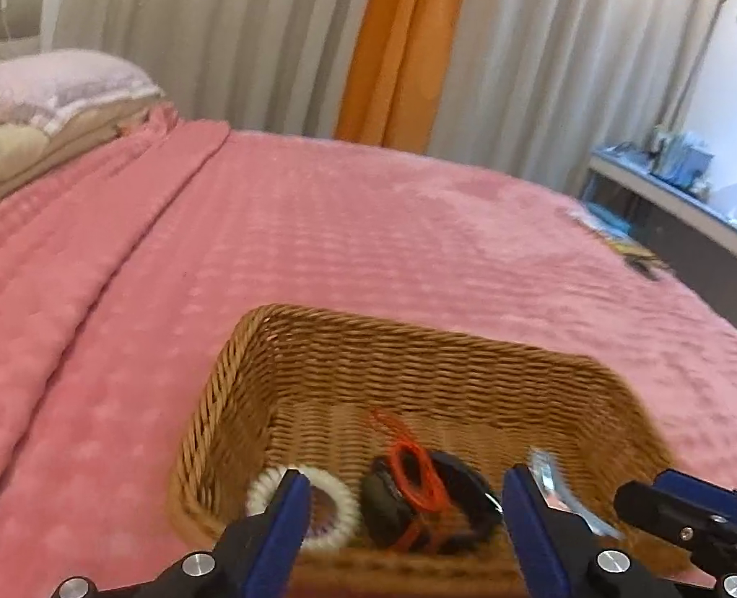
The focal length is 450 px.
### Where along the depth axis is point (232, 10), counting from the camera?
roughly 1.482 metres

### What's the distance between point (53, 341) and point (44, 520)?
roughly 0.152 metres

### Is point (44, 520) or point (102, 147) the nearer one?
point (44, 520)

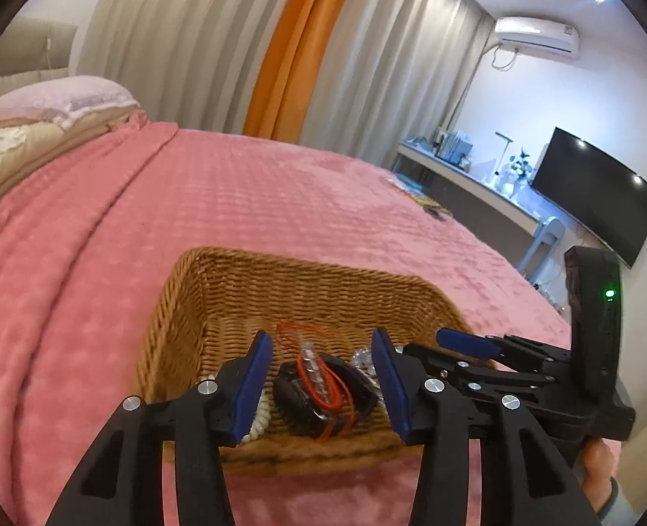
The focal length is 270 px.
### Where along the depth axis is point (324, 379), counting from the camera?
roughly 0.156 metres

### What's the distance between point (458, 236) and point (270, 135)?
roughly 1.446 metres

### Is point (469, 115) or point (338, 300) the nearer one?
point (338, 300)

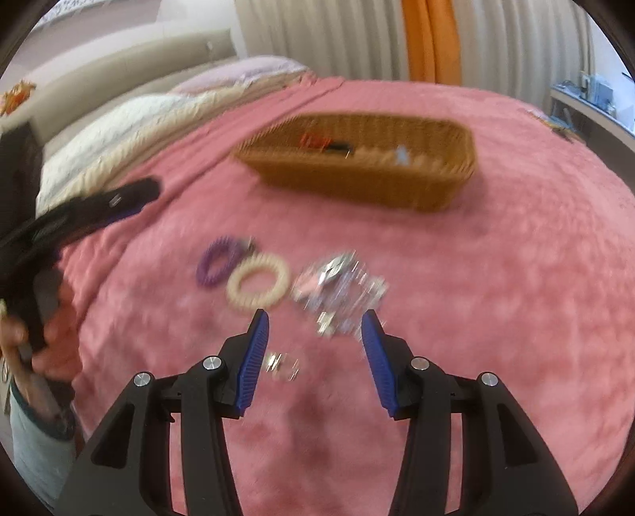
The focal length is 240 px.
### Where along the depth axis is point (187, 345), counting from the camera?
roughly 0.165 metres

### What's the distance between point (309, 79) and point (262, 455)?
roughly 1.446 metres

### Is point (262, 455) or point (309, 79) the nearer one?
point (262, 455)

